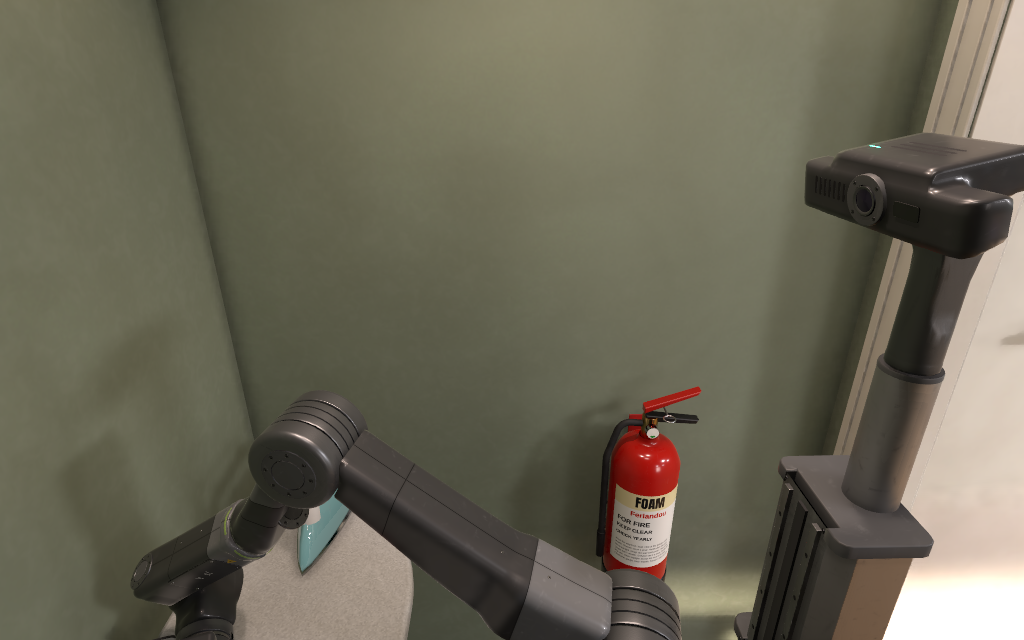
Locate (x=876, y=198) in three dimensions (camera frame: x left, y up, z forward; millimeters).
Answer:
(-278, 93, 441)

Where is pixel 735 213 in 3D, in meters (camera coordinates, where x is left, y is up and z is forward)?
(-0.438, 0.209, 1.132)

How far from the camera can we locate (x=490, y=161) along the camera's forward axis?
1.082 meters

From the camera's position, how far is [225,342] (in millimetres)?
1194

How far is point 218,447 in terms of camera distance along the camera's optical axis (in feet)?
3.806

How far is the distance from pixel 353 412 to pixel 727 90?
85.8 centimetres

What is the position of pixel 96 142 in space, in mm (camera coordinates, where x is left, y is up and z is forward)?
(589, 251, 818)

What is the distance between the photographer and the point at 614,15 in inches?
38.83

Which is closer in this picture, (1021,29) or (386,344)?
(1021,29)

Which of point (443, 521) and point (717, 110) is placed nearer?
point (443, 521)

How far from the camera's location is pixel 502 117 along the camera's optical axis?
1.050m

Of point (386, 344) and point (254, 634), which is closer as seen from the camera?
point (254, 634)

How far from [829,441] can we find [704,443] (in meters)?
0.286

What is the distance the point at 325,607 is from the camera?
923 millimetres

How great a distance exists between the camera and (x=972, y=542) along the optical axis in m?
1.503

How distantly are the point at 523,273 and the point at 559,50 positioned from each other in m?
0.415

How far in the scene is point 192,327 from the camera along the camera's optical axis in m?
1.067

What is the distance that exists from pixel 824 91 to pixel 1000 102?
0.835ft

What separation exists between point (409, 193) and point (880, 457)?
2.830 ft

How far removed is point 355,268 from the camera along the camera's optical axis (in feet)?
3.813

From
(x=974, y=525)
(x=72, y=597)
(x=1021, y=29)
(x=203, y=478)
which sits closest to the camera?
(x=72, y=597)

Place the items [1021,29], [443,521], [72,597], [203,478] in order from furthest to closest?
1. [203,478]
2. [1021,29]
3. [72,597]
4. [443,521]

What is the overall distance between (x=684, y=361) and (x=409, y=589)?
28.44 inches
